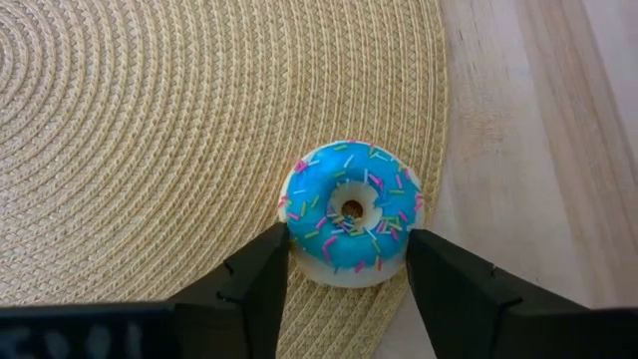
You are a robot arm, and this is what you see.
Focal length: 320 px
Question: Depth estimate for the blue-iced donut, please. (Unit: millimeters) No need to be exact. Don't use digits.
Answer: one hundred eleven millimetres

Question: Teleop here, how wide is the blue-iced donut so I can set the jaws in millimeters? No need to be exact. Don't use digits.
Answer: forty-four millimetres

